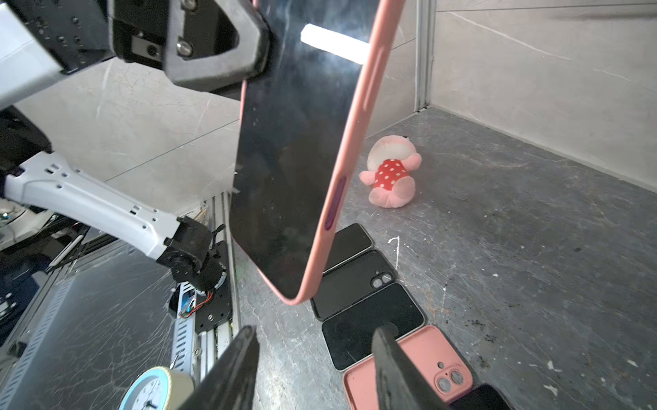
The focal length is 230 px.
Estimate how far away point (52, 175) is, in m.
0.308
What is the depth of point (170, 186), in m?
0.675
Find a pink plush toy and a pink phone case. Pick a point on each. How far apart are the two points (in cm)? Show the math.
Pink plush toy: pixel (393, 158), depth ≈ 49.9 cm
Pink phone case: pixel (425, 345), depth ≈ 31.5 cm
Offset across the image ≈ 27.5 cm
Depth offset = 49.9 − 31.5 = 18.4 cm
Distance = √(offset across the image² + depth offset²) = √(27.5² + 18.4²) = 33.1 cm
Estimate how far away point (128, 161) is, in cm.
60.8
